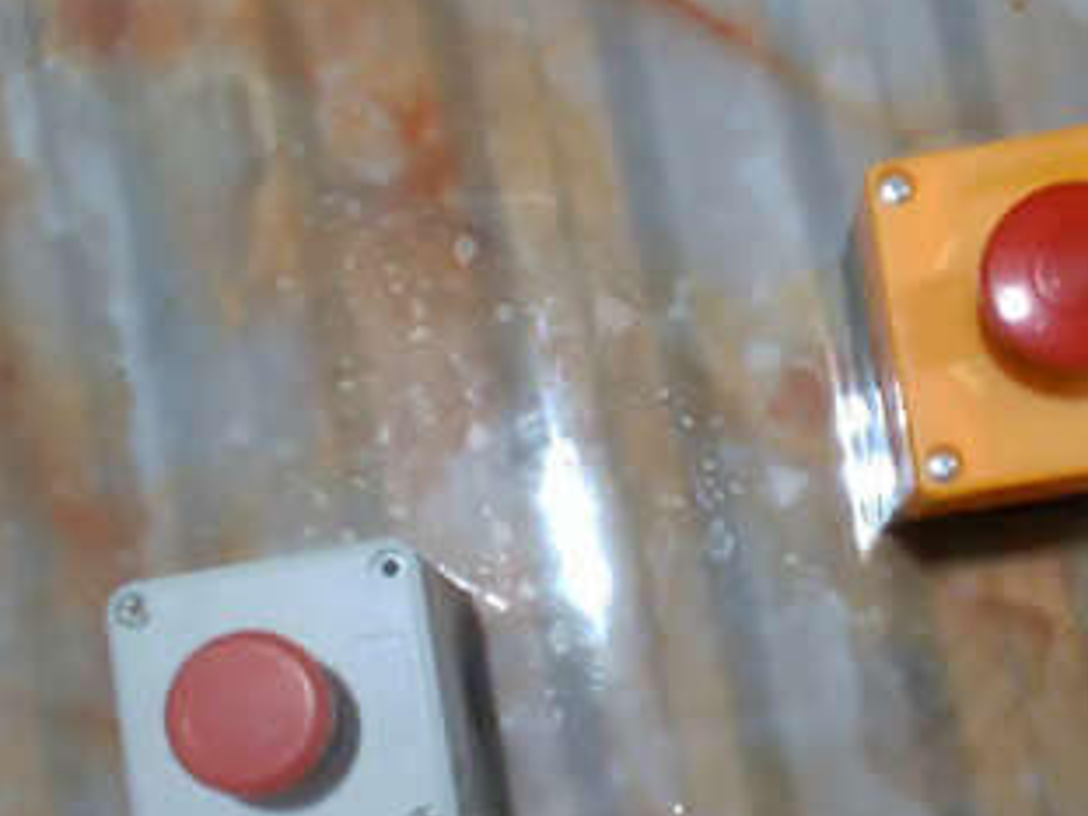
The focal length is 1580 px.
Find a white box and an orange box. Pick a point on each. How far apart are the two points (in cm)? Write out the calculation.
White box: pixel (355, 604), depth ~ 35.0 cm
Orange box: pixel (1054, 365), depth ~ 33.4 cm
Gap across the image ~ 15.8 cm
Depth gap = 35.0 - 33.4 = 1.6 cm
Total distance = sqrt(gap across the image**2 + depth gap**2) = sqrt(15.8**2 + 1.6**2) = 15.9 cm
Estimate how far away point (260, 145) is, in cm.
43.6
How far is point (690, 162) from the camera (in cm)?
42.7
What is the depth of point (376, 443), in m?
0.42
